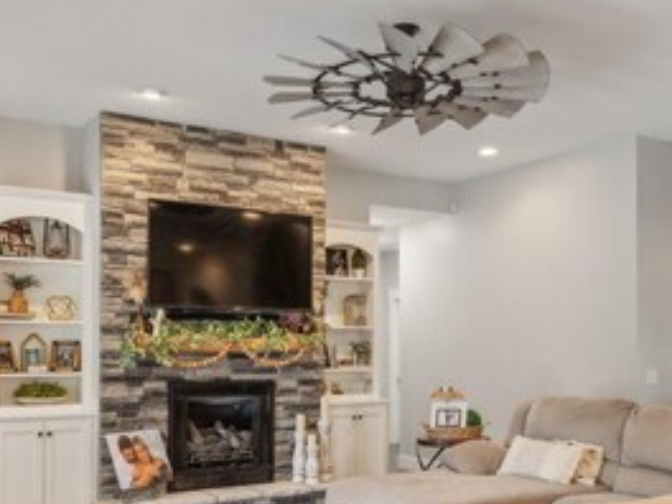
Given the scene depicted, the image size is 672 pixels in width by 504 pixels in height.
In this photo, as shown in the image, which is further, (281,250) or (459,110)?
(281,250)

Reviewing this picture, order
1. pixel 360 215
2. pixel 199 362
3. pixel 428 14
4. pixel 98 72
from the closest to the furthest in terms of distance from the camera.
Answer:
pixel 428 14 < pixel 98 72 < pixel 199 362 < pixel 360 215

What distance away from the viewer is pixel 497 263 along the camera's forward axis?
7.75 m

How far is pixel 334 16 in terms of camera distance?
442cm

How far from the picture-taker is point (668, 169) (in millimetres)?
6603

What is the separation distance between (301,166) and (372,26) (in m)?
2.59

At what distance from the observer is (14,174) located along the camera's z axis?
6.45m

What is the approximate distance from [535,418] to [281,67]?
284 centimetres

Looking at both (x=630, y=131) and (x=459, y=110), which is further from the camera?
(x=630, y=131)

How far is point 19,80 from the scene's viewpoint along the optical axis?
18.4 ft

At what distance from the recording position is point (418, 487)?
4868 mm

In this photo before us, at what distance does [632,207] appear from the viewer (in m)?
6.41

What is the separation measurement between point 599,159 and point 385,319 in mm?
4830

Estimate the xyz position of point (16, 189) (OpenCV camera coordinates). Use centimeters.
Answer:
(-222, -41, 616)

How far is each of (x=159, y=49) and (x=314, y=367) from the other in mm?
2919

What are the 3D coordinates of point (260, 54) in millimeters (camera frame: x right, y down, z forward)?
(-411, -1093, 4984)

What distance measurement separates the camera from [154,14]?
4473 millimetres

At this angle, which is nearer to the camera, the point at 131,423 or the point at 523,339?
the point at 131,423

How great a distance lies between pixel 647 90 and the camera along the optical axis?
5.45 metres

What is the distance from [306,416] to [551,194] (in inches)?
110

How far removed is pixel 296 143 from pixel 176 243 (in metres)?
1.34

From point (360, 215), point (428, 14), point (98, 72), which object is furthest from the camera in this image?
point (360, 215)

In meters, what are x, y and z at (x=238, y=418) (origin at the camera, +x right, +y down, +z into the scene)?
(-0.76, 1.31, 6.57)
